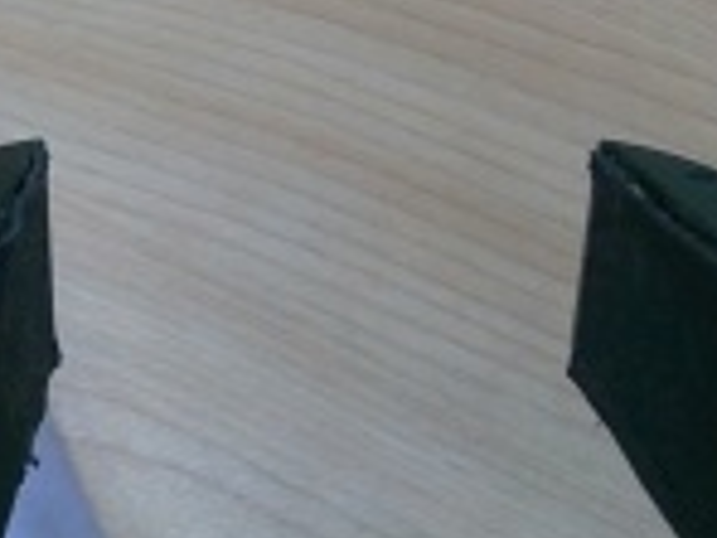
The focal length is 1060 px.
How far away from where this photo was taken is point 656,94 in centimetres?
20.8

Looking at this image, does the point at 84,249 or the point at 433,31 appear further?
the point at 433,31

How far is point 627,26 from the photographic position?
216mm

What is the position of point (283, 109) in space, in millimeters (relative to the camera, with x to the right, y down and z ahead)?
(-15, -31, 200)

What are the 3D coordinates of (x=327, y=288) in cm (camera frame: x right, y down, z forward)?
(-0.6, 0.3, 18.3)

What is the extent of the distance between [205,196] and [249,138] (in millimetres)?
15

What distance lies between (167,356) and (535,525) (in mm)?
63

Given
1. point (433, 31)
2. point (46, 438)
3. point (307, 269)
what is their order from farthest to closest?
point (433, 31) > point (307, 269) > point (46, 438)

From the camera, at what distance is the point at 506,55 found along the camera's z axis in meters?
0.211

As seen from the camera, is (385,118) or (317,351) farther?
(385,118)

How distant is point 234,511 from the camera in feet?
0.539

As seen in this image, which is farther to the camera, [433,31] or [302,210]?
[433,31]

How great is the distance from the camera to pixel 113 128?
196 mm

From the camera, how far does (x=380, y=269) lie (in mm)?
186

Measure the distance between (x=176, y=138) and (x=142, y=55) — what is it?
0.072 ft

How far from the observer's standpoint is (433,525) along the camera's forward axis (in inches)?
6.54

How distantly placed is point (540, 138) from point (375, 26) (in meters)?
0.040

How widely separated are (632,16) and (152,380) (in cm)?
12.1

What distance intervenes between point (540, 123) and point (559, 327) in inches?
1.65

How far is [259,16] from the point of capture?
8.31 inches

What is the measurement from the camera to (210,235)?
0.611 ft

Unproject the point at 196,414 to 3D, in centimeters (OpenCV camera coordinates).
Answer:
(-2.6, 2.3, 17.1)

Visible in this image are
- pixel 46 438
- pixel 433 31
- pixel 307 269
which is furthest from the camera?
pixel 433 31
